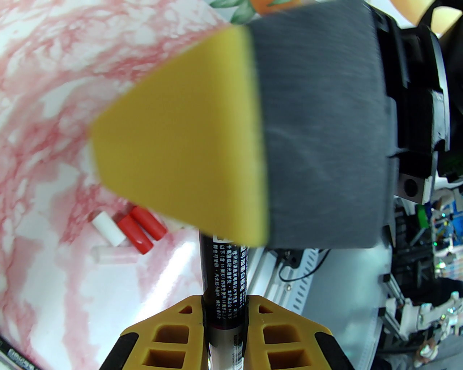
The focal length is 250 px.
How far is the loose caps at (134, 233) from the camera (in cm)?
21.6
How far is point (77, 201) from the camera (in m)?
0.19
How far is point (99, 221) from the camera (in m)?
0.19
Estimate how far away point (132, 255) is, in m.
0.21
